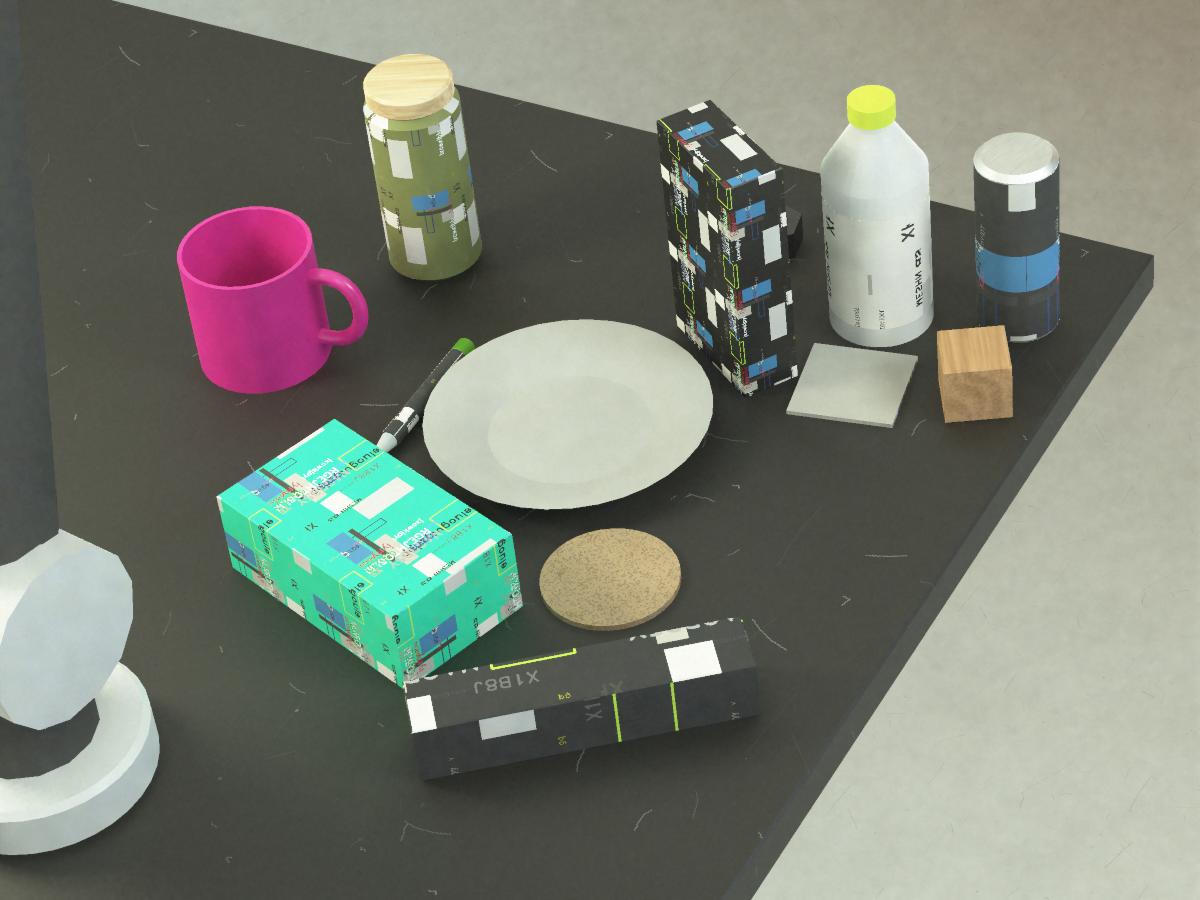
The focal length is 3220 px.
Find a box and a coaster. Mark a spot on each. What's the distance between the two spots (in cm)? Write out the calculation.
Box: pixel (582, 698), depth ≈ 181.0 cm
Coaster: pixel (610, 579), depth ≈ 193.5 cm
Offset across the image ≈ 6.4 cm
Depth offset = 193.5 - 181.0 = 12.5 cm
Total distance = sqrt(offset across the image^2 + depth offset^2) = sqrt(6.4^2 + 12.5^2) = 14.0 cm
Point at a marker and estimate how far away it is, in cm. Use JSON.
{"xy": [421, 398], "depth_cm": 206.8}
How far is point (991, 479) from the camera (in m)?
1.976
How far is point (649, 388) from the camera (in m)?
2.062
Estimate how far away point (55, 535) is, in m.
1.747
